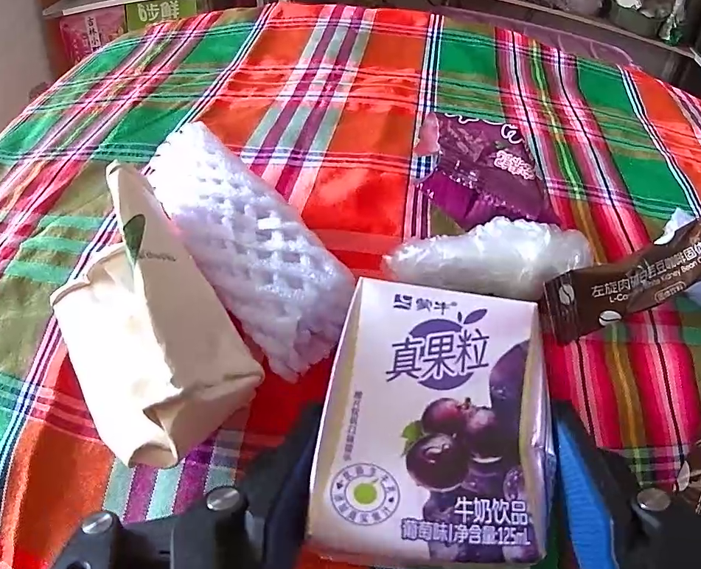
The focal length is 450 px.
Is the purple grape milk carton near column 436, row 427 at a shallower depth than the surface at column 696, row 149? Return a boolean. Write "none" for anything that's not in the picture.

true

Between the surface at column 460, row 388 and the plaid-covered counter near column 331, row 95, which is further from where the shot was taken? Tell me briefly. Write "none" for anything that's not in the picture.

The plaid-covered counter near column 331, row 95.

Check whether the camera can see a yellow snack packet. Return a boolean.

false

